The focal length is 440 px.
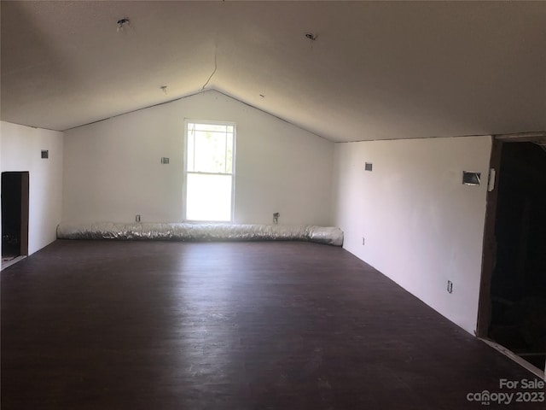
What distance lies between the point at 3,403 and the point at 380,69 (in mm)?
3200

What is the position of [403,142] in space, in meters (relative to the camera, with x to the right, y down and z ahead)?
(1.54, -0.74, 5.23)

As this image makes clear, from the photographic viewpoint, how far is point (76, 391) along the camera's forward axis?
2727mm

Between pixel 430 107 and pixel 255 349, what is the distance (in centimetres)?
237

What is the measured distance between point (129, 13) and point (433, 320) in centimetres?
359

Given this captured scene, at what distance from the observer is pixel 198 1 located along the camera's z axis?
2.88 m

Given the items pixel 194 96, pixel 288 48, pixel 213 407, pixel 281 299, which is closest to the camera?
pixel 213 407

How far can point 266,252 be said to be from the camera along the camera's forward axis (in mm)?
6797

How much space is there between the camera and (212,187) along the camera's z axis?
7855 millimetres

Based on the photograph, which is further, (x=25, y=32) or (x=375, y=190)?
(x=375, y=190)

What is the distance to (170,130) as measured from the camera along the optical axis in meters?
7.59

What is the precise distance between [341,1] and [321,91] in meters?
2.19

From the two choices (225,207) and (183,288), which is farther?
(225,207)

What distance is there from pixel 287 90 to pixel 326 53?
186cm

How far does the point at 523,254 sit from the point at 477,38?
10.7ft

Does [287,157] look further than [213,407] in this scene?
Yes

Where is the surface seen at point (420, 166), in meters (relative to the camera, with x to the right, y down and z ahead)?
(1.60, -0.41, 4.84)

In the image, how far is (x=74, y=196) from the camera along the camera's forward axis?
24.2 feet

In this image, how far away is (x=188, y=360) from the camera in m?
3.20

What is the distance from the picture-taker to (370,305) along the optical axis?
4527 mm

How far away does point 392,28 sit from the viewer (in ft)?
8.00

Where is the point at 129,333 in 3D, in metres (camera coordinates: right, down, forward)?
(-1.17, 1.04, 3.61)

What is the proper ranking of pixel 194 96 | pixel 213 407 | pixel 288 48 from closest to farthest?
1. pixel 213 407
2. pixel 288 48
3. pixel 194 96
